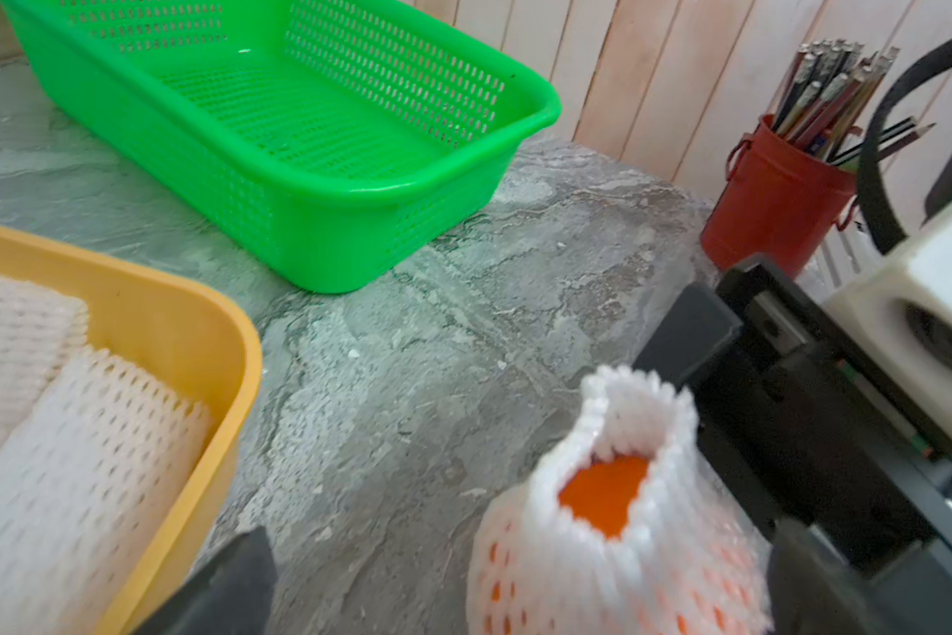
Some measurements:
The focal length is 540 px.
Question: Is the yellow tub seen at (x=161, y=298) closer to the image's left edge than to its right edge?
Answer: Yes

Question: To centre the green basket seen at (x=277, y=115), which direction would be counterproductive to pan, right or left?
Answer: Right

Question: If I flick the green basket seen at (x=277, y=115) sideways toward whichever left-or-right border of the image is closest, does it go right or left?
Answer: Left

